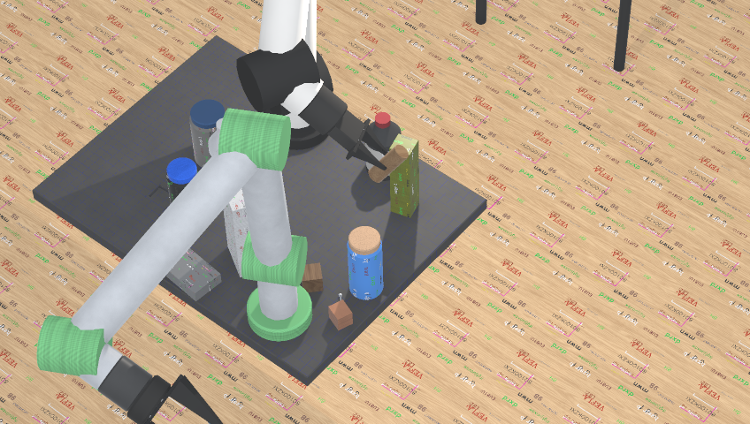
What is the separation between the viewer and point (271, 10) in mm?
3576

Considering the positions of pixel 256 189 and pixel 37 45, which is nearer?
pixel 256 189

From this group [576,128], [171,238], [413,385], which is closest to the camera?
[171,238]

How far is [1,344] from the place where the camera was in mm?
4651

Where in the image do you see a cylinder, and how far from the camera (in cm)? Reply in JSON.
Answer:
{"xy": [389, 162], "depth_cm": 364.4}

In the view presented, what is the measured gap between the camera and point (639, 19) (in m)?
5.248

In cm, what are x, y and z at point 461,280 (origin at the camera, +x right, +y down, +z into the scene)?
(19.9, 15.8, 473.7)

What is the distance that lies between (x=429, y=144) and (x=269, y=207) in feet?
5.214

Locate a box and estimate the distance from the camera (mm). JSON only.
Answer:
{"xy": [405, 178], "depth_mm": 3842}

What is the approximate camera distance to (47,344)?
3.290 m

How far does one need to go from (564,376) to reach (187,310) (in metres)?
0.871

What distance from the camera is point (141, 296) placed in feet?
10.867

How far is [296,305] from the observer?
3.748 meters

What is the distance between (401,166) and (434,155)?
3.812 ft

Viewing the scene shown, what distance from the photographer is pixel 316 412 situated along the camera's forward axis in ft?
14.820

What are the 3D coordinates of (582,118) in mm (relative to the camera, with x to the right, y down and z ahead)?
(509, -229, 5041)

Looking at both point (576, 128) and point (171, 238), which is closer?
point (171, 238)

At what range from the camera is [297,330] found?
374.3 centimetres

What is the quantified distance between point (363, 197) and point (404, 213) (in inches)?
3.64
